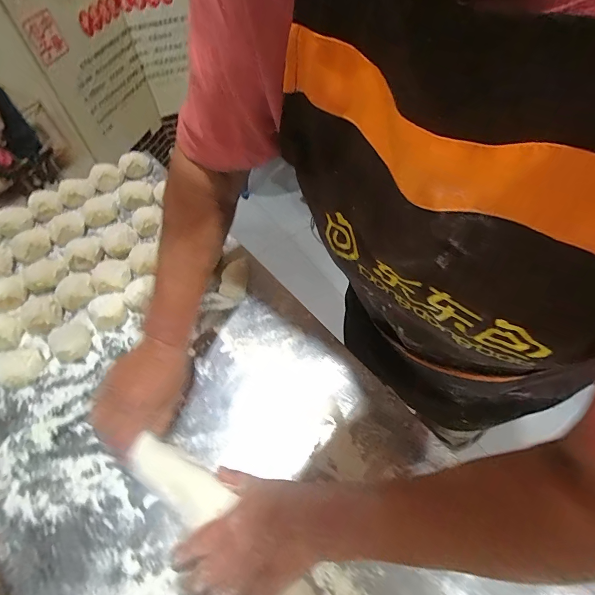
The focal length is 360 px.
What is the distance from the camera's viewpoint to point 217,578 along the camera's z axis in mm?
321

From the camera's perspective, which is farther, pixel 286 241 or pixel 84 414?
pixel 286 241

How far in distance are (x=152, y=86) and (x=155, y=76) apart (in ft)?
0.123

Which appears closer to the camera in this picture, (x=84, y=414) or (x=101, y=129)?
(x=84, y=414)

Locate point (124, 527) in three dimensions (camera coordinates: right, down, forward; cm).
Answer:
(-18.2, 24.1, 38.1)

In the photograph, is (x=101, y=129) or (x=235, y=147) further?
(x=101, y=129)

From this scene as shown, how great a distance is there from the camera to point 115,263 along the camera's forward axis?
52.5 centimetres

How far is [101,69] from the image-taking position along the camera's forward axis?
1.066m

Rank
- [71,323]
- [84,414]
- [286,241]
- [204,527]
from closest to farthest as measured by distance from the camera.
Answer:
[204,527] < [84,414] < [71,323] < [286,241]

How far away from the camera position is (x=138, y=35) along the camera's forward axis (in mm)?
1099

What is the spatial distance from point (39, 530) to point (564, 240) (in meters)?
0.517

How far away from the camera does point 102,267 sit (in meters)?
0.520

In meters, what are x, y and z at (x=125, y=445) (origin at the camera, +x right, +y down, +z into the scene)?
(-0.179, 0.154, 0.378)

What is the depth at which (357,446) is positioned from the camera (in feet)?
1.386

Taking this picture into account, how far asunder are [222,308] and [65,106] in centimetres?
91.7

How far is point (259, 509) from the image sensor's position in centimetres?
34.3

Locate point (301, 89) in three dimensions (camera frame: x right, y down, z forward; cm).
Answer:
(0.3, -13.0, 22.6)

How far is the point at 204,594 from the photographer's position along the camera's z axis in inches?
12.71

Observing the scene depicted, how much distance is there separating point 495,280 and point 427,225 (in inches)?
1.99

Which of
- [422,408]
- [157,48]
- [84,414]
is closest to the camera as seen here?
[84,414]

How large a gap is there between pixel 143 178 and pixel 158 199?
6.2cm

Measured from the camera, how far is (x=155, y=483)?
371 millimetres

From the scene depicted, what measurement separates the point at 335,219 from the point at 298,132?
73mm
